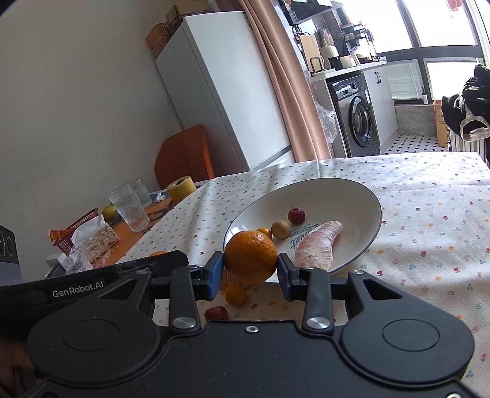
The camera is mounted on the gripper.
* **the small orange fruit at column 250, row 254 width across:** 31 millimetres
* **farther from camera (the small orange fruit at column 250, row 254 vs the plate):** the plate
* **sensor-to-small red apple-like fruit at column 215, row 313 distance:** 214 millimetres
* **distance from the small red apple-like fruit at column 215, row 313 to the small orange fruit at column 250, row 254:** 127 millimetres
